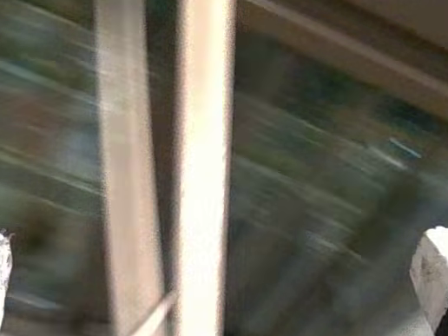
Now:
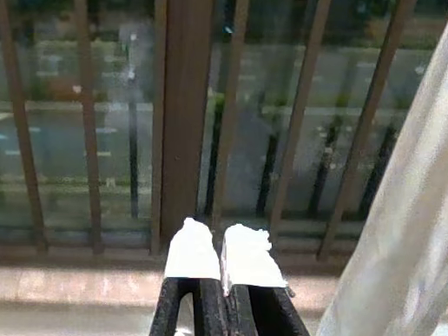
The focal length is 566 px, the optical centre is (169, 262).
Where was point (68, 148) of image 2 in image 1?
out of view
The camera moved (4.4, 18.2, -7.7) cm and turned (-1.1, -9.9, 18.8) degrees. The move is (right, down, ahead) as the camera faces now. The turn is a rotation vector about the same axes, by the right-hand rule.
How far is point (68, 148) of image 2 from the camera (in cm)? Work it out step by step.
Match in image 1: out of view, so can't triangulate
Depth by eye ≈ 117.2 cm
